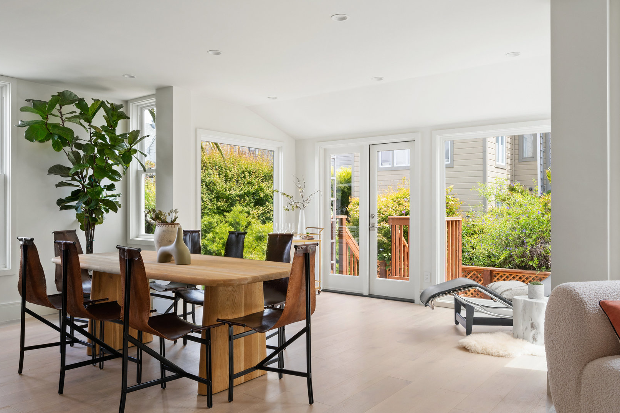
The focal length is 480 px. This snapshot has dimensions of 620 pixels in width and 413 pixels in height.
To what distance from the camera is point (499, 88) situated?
4.87 m

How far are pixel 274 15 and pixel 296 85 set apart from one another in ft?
6.47

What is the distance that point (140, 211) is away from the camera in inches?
239

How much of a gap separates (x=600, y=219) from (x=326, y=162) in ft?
14.5

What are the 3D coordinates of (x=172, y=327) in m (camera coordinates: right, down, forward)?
(-0.78, 0.69, 2.69)

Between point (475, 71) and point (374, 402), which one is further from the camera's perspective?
point (475, 71)

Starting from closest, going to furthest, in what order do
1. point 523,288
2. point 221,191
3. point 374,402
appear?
point 374,402, point 523,288, point 221,191

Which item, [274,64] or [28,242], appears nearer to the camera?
[28,242]

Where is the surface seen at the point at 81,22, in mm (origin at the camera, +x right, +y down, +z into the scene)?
(-1687, -1354, 3535)

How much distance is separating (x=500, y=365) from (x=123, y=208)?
15.5ft

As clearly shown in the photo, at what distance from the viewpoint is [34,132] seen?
4.51 metres

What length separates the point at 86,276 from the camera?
4274mm

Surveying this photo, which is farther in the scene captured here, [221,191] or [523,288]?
[221,191]

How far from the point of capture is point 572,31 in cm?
301

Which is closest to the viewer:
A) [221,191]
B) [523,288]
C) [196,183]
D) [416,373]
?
[416,373]

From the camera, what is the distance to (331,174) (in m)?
6.90

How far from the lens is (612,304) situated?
222cm

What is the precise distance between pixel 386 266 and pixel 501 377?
316 cm

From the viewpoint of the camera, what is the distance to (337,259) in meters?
6.80

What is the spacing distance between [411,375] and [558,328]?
1.19 meters

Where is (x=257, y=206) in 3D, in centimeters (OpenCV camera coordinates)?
(-78, 0, 696)

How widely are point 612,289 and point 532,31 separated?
2217 mm

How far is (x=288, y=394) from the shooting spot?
9.61ft
